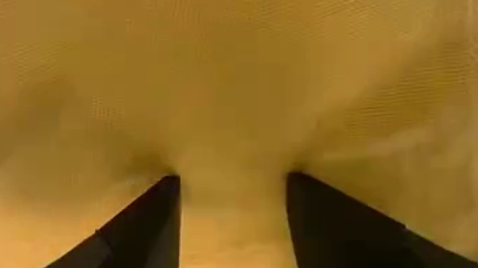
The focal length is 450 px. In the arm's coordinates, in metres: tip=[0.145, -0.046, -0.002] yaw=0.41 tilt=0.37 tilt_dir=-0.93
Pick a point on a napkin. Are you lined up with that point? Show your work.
Napkin: at (163, 30)
Where the gripper would land: (233, 181)
Gap right in the picture ≈ -0.016 m
Gap up in the picture ≈ 0.042 m
Picture right, in the arm's axes = (cos(yaw), sin(yaw)) = (cos(0.41), sin(0.41)) = (0.917, 0.399)
Picture up, in the arm's axes = (-sin(yaw), cos(yaw)) = (-0.399, 0.917)
Move = gap right * picture right + gap up * picture up = -0.016 * (0.917, 0.399) + 0.042 * (-0.399, 0.917) = (-0.031, 0.032) m
New position = tip + move = (0.145, -0.046) + (-0.031, 0.032) = (0.114, -0.014) m
Distance to move = sqrt((-0.031)^2 + 0.032^2) = 0.045 m
Lined up (within 0.02 m)? 0.045 >= 0.02, so no
